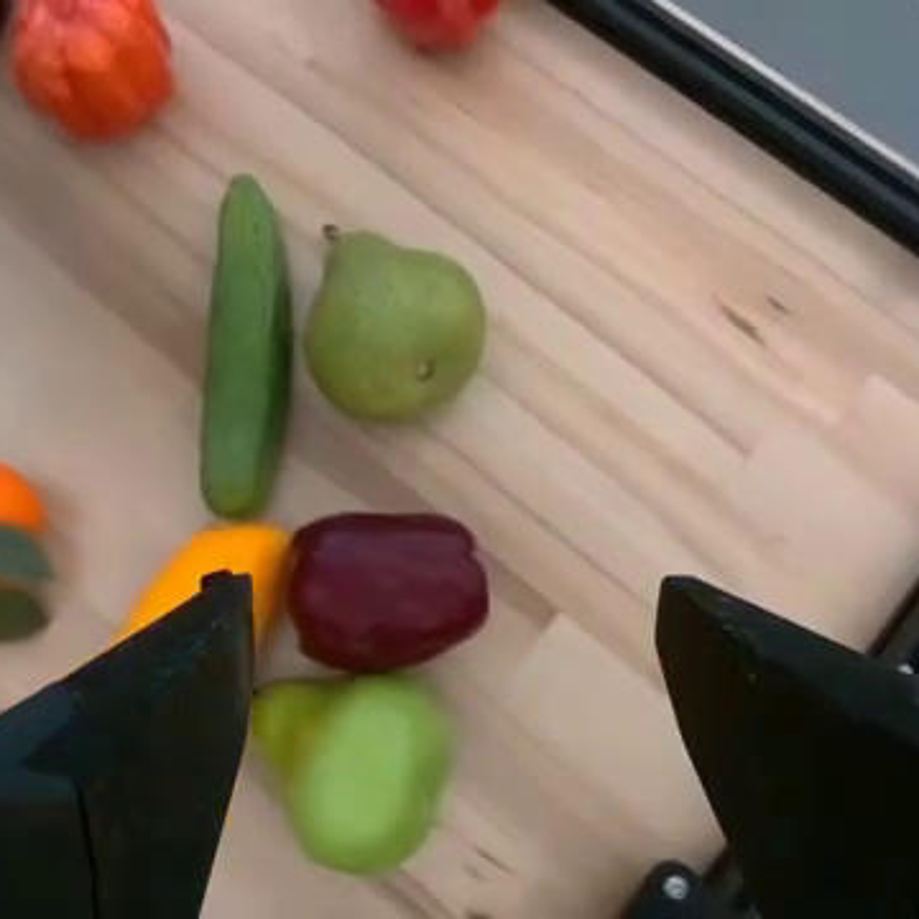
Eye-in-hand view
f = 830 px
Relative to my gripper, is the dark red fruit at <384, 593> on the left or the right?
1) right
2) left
2) left

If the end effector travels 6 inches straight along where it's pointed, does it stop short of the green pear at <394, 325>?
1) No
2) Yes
2) Yes

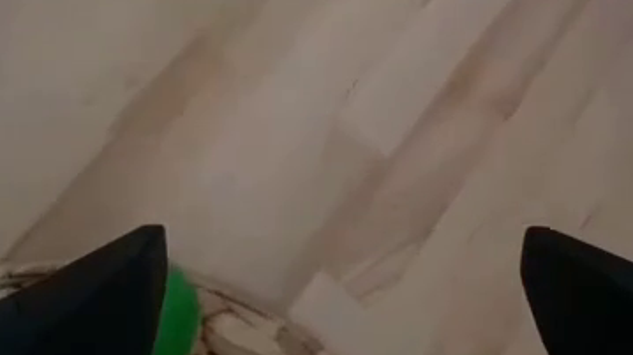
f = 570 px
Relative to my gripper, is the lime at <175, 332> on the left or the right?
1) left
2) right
1) left

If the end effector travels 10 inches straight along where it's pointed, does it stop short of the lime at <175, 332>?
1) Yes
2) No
2) No

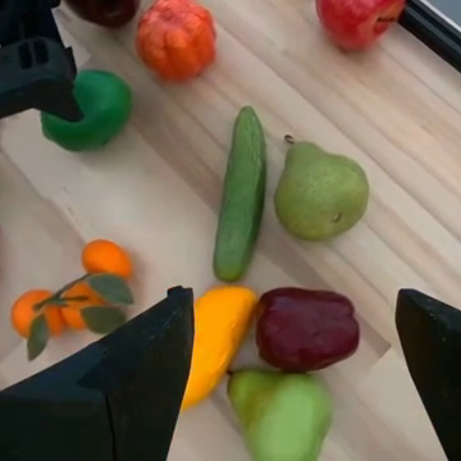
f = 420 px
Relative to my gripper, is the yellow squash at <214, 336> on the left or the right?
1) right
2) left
2) left

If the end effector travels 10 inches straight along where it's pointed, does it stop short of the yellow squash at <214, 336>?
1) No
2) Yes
1) No

